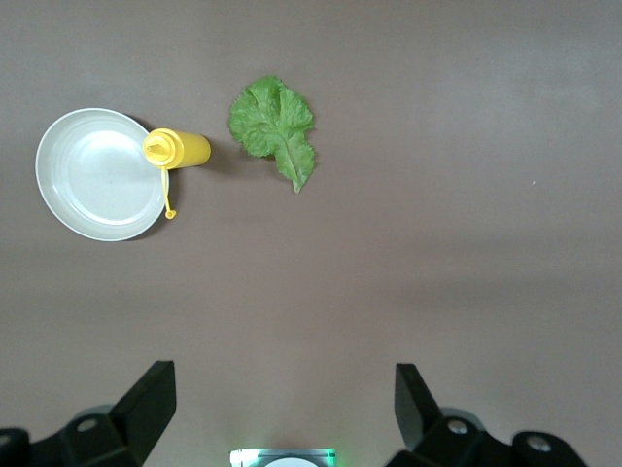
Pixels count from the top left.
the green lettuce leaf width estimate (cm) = 14
